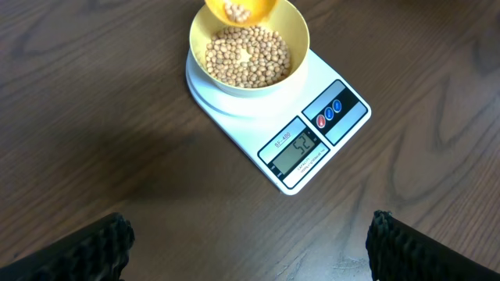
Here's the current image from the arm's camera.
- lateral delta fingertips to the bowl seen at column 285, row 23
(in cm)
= right 3.8
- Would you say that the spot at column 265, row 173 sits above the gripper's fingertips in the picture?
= yes
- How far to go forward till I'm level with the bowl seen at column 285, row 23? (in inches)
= 9.4
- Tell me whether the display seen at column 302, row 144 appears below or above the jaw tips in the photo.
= above
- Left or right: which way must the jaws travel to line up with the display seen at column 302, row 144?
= right
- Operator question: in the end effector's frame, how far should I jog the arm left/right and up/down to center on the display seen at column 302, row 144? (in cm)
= right 5.8, down 5.9
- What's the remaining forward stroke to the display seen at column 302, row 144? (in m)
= 0.186
